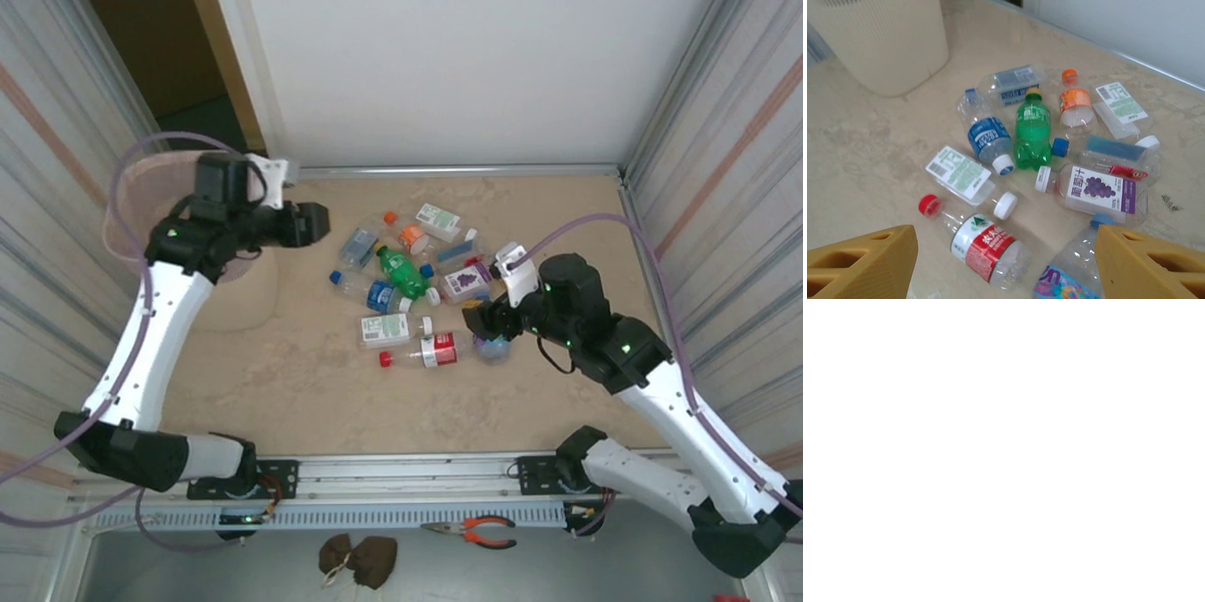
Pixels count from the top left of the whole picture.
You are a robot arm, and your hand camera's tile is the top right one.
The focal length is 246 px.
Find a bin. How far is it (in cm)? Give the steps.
Position in the image: (888, 44)
Edges: (830, 48), (947, 48)
Size in the image = 947 − 830 = 117 px
Real size ≈ 22.2 cm
Distance = focal length × real size ÷ size in the image = 246 × 22.2 ÷ 117 = 46.7 cm
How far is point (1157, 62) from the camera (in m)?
0.608
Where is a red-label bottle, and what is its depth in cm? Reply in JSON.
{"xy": [984, 244], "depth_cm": 29.1}
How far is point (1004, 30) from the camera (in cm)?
64.5
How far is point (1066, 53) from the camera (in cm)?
58.4
